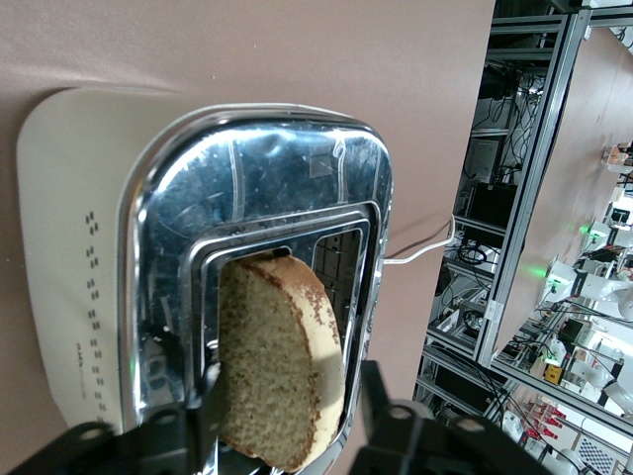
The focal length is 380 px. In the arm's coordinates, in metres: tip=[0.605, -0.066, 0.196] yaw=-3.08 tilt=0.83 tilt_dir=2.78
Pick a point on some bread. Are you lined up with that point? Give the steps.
Bread: pixel (280, 343)
Where the gripper would land, going straight down: (293, 378)
Error right in the image ≈ -0.007 m
Error up in the image ≈ 0.021 m
Image right, in the arm's axes = (cos(yaw), sin(yaw)) = (cos(-3.08), sin(-3.08)) = (-0.998, -0.062)
Image up, in the arm's axes = (-sin(yaw), cos(yaw)) = (0.062, -0.998)
Move = error right · image right + error up · image up = -0.007 · (-0.998, -0.062) + 0.021 · (0.062, -0.998) = (0.008, -0.021) m
Goal = tip + move = (0.605, -0.066) + (0.008, -0.021) = (0.613, -0.087) m
Length of the move = √(0.008² + (-0.021)²) = 0.022 m
Lined up (within 0.02 m)? 0.022 ≥ 0.02, so no
